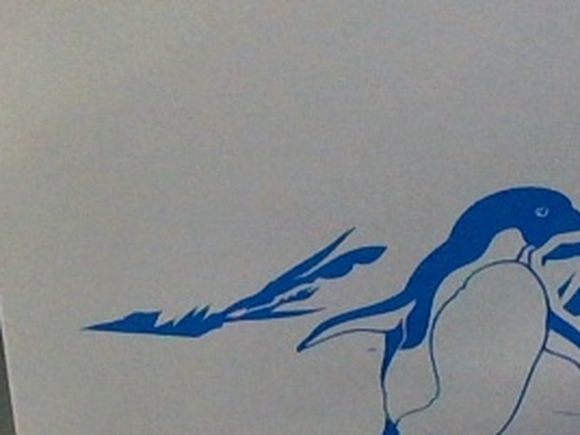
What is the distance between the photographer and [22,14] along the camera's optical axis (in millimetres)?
280

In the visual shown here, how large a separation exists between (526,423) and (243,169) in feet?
0.517

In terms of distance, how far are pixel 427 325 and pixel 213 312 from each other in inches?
3.23

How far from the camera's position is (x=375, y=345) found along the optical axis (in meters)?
0.340

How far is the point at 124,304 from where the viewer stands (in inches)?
13.27

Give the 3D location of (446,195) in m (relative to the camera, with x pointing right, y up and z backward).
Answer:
(0.053, 0.007, -0.306)

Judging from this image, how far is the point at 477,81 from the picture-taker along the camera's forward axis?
285 mm

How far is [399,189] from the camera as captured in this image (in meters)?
0.305

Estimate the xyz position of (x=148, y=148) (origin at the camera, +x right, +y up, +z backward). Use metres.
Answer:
(-0.050, 0.024, -0.302)

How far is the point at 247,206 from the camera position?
0.312 m

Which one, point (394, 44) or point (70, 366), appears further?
point (70, 366)

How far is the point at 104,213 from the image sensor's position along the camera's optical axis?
31.7cm

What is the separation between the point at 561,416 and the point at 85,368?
19.4 cm

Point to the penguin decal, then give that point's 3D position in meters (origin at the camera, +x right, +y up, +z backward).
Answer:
(472, 323), at (0.068, -0.040, -0.332)

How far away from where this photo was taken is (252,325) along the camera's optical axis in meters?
0.338

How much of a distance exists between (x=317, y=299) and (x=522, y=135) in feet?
0.311

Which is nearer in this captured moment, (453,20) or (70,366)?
(453,20)

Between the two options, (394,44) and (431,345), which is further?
(431,345)
